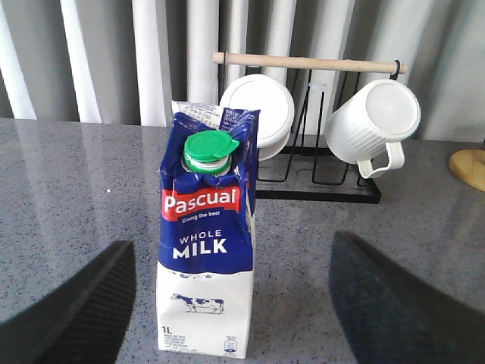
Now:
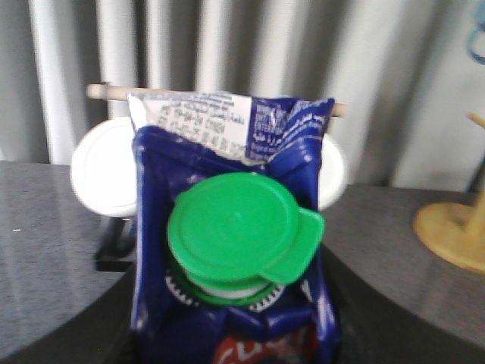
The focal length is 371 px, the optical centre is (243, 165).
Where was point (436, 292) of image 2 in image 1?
[475, 207]
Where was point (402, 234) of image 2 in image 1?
[441, 172]
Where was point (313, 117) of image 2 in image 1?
moved
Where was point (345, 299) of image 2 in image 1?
on the gripper
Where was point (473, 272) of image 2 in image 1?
out of view
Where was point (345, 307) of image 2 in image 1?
on the gripper
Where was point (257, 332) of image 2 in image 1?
moved
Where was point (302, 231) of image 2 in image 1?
moved
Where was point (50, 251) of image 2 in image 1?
hidden
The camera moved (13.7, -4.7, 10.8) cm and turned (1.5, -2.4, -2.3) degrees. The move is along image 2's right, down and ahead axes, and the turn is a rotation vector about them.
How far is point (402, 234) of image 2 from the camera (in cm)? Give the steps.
Match in image 1: (441, 172)
Lens distortion: small
Corrected for the turn = (441, 172) rotated by (-1.5, 2.4, 2.3) degrees = (461, 190)
Shift in x = 461 - 402 = 59 px
Pixels from centre = 461 - 243 = 218 px
Depth = (focal length × move right - pixels from centre × move ahead) / shift = (371 × 13.7 - 218 × 10.8) / 59 = (5082.7 - 2354.4) / 59 = 2728.3 / 59 = 46.2 cm
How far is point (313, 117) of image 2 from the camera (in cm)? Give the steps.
Match in image 1: it moved, so can't triangulate
Depth by eye ≈ 8.8 cm
